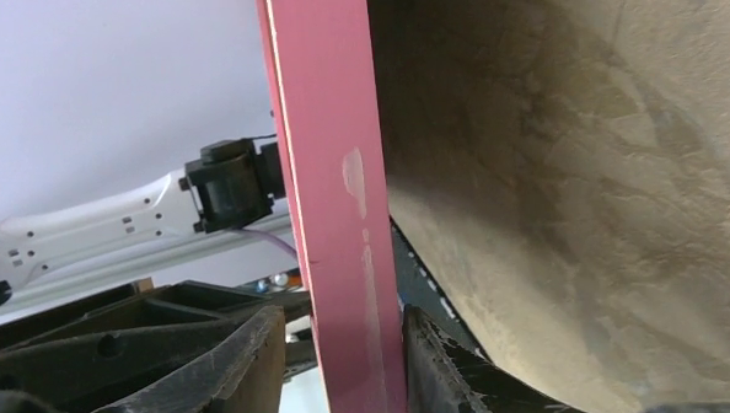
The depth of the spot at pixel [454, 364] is 3.7 inches.
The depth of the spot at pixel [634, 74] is 5.1 inches.
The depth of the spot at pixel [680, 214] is 5.0 inches.
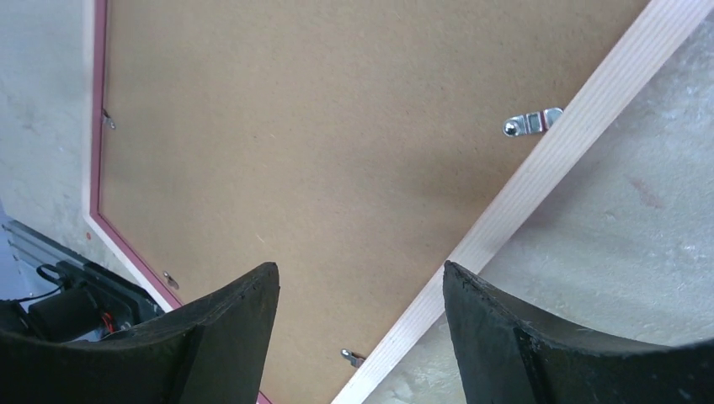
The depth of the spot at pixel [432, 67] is 6.7 inches.
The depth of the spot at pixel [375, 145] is 7.8 inches.
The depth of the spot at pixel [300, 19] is 7.9 inches.
